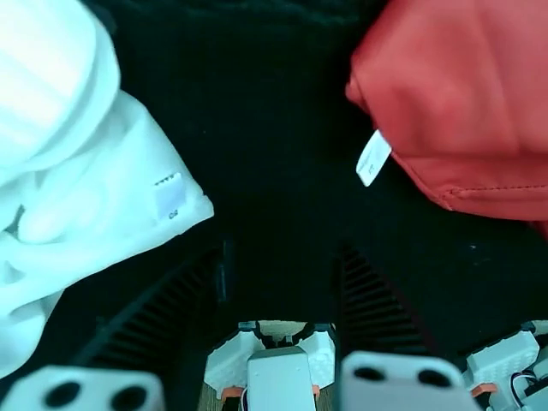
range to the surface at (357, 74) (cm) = 12.7
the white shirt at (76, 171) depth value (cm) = 12.4
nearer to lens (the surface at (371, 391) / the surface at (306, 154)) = surface at (371, 391)
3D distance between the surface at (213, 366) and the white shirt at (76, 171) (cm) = 19.5
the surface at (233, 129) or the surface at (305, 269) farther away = surface at (305, 269)
